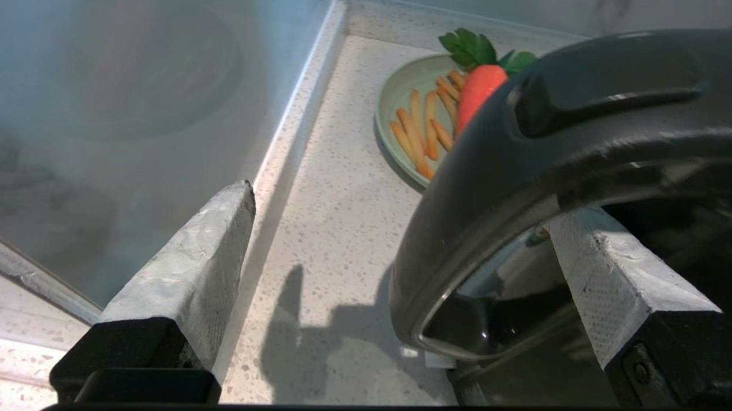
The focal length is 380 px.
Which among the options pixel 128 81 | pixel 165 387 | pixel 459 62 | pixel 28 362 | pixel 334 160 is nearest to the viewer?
pixel 165 387

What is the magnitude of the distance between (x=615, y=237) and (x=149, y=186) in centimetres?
15.5

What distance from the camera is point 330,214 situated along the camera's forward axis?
1.018ft

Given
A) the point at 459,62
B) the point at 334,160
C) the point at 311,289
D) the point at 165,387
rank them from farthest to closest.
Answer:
the point at 459,62
the point at 334,160
the point at 311,289
the point at 165,387

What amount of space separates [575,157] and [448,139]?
10.97 inches

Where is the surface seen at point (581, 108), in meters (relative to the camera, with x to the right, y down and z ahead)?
(0.044, -0.020, 0.077)

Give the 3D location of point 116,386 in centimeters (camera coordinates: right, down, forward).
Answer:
(-4.1, 3.0, 6.1)

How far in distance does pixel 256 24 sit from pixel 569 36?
0.37 m

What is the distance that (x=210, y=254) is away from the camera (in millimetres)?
90

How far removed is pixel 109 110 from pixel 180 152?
0.05 meters

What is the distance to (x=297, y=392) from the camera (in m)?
0.23

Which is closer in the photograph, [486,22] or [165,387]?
[165,387]

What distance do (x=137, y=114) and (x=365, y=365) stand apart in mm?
194

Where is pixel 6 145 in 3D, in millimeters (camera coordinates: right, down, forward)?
(-82, -14, 86)

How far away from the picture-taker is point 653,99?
7.4 centimetres

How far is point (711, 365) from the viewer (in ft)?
0.21

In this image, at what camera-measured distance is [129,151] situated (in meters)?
0.13

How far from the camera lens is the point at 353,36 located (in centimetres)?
45.9

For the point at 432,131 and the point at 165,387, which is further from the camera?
the point at 432,131

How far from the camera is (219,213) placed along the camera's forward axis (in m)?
0.10

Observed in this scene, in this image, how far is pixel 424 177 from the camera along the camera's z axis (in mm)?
304

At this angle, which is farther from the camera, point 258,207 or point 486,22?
point 486,22

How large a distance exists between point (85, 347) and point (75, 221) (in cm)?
5.8
